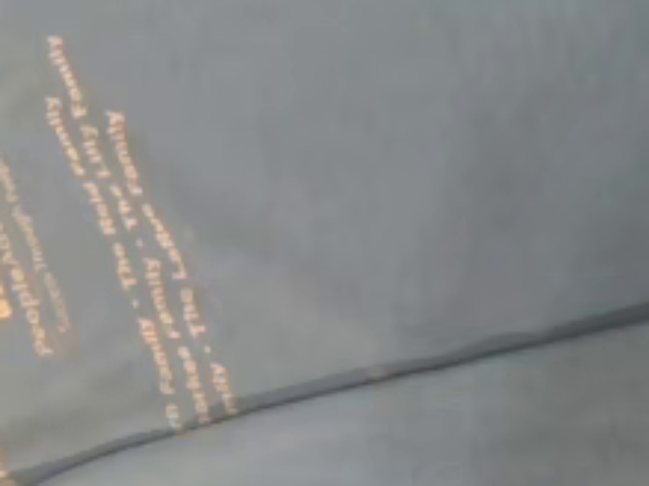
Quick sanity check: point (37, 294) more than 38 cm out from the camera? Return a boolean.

false

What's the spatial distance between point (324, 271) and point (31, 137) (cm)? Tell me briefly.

The real-world distance between point (324, 271) and point (31, 137) is approximately 9.1 cm.

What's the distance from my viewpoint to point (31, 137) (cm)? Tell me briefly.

The range from the camera to point (31, 137) is 24.7 cm.

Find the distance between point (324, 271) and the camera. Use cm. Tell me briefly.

Seen from the camera, point (324, 271) lies at a depth of 21.4 cm.

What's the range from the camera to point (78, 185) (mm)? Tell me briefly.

The camera is separated from point (78, 185) by 244 mm.

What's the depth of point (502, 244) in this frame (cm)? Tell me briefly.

Relative to the camera, point (502, 244) sits at a depth of 19.3 cm.

